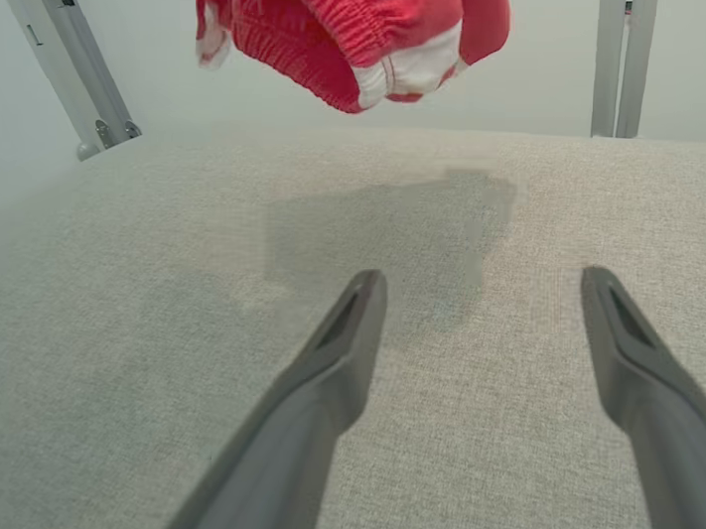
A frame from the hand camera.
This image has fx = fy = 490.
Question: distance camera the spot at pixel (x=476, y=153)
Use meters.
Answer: 0.45 meters.

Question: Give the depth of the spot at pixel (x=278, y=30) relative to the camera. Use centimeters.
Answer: 22 centimeters.

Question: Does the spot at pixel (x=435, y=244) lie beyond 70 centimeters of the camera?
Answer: No.

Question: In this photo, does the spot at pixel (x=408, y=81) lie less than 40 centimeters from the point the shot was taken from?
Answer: Yes.

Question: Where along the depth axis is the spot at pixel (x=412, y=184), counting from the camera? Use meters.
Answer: 0.42 meters.

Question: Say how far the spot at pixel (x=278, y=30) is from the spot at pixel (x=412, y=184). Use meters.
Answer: 0.22 meters.

